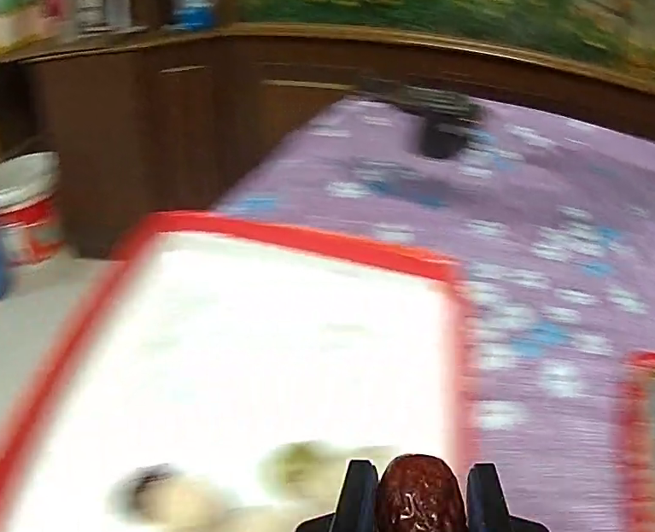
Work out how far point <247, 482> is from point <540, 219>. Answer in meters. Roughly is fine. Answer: 0.34 meters
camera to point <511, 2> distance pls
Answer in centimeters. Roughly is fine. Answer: 119 centimeters
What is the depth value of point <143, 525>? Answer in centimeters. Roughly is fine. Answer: 20 centimeters
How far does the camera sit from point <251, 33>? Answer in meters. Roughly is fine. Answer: 1.31 meters
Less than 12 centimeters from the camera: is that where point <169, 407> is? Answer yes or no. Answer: no
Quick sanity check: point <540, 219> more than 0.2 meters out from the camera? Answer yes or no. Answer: yes
